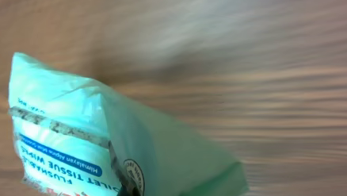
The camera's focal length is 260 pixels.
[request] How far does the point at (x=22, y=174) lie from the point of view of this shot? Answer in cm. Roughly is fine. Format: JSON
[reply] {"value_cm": 23}
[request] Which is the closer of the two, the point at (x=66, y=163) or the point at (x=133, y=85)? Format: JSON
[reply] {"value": "point at (x=66, y=163)"}
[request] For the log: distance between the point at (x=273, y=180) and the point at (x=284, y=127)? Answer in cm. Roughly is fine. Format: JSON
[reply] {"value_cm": 4}
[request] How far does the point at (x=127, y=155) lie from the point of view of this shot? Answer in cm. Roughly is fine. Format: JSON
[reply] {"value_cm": 8}
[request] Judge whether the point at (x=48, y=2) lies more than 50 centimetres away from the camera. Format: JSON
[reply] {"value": false}
